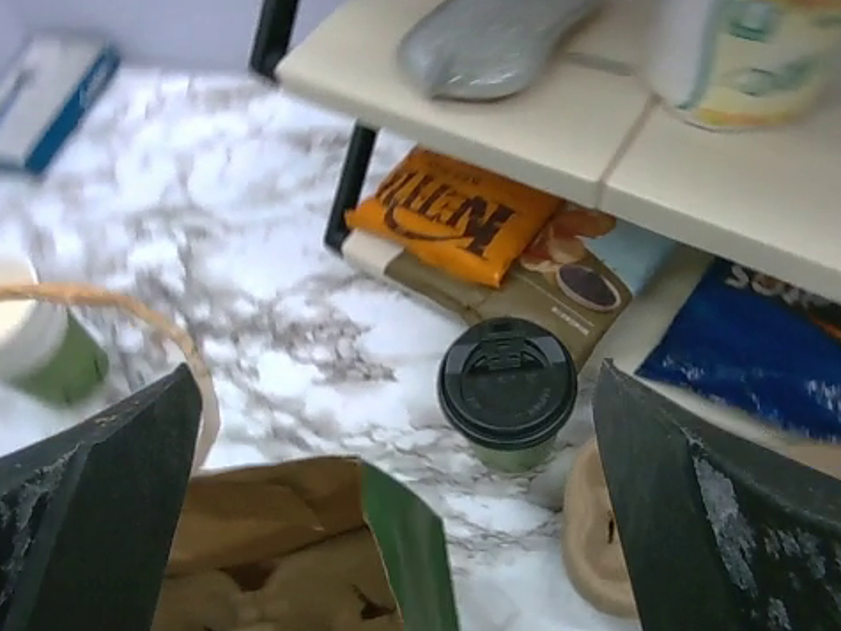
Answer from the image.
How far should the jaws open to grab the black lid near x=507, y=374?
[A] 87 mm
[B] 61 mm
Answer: [A] 87 mm
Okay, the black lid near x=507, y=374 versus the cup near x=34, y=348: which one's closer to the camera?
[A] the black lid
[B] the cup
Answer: [A] the black lid
